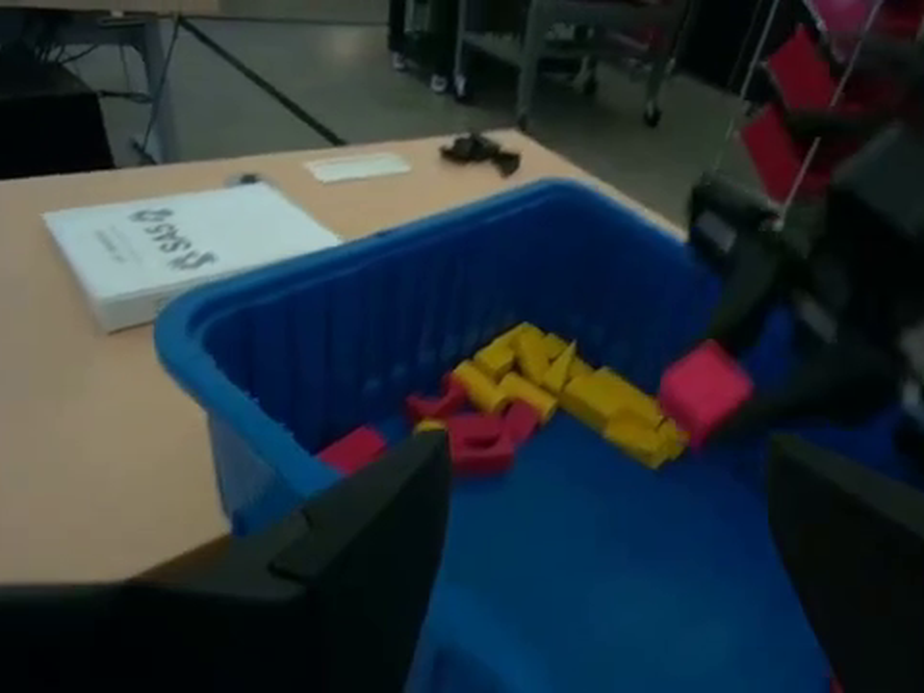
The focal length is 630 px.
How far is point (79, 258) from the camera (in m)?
0.726
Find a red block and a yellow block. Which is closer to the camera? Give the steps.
Red block: at (703, 384), depth ≈ 28.0 cm
Yellow block: at (486, 395), depth ≈ 63.0 cm
Depths: 28.0 < 63.0
Closer to the camera: red block
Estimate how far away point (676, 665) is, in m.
0.491
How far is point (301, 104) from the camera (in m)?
3.107
